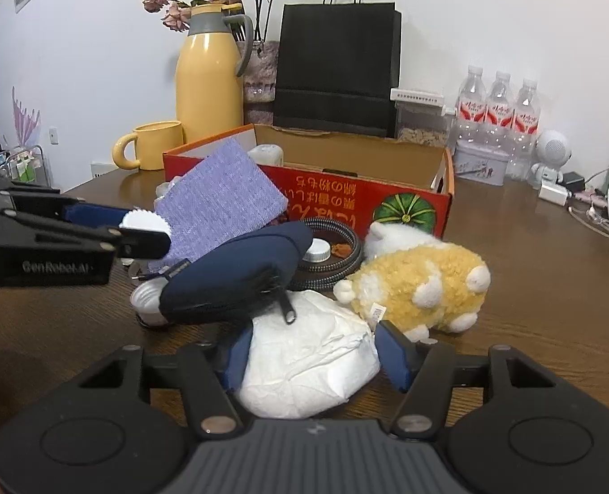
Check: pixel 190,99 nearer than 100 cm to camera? yes
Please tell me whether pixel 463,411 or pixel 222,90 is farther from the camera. pixel 222,90
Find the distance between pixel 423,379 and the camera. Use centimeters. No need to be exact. about 7 cm
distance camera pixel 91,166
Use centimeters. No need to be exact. about 122 cm
